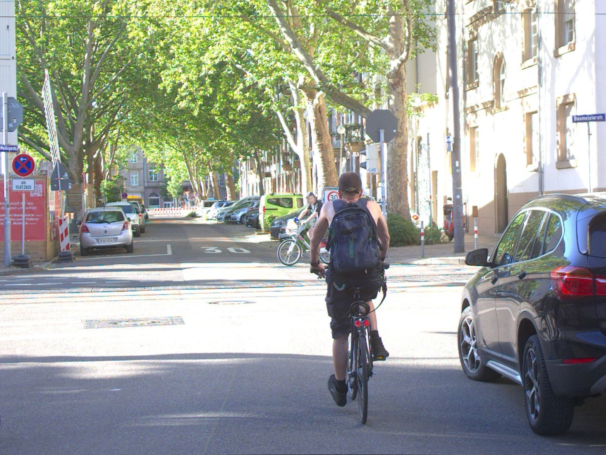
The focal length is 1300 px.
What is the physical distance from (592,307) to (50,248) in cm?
3126

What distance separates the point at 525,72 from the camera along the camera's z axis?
41316mm

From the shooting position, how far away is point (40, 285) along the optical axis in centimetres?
2696

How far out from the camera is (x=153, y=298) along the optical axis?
71.6 ft

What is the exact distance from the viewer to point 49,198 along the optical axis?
38047 mm

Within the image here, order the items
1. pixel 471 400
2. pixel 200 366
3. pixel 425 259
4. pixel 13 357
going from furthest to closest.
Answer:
pixel 425 259
pixel 13 357
pixel 200 366
pixel 471 400

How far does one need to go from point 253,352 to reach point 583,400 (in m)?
5.91

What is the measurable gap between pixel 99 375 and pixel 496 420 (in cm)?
437

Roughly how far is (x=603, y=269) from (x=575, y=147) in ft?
96.2

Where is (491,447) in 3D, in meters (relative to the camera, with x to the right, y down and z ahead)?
(1.23, 1.42, 8.45)

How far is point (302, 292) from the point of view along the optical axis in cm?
2304

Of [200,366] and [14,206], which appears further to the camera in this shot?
[14,206]

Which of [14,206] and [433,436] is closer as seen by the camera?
[433,436]

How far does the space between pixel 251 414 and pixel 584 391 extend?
259cm

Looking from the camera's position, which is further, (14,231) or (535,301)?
(14,231)

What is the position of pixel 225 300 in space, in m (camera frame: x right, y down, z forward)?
(-1.28, 1.19, 21.42)

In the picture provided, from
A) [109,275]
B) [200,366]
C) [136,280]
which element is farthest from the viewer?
[109,275]

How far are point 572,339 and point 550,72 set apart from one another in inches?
1245

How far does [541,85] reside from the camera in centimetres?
3963

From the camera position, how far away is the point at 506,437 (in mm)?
8900

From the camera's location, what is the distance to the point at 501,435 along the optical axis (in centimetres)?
896

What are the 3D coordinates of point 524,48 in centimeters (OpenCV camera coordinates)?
(708, -568, 4136)

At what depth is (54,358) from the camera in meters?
13.9
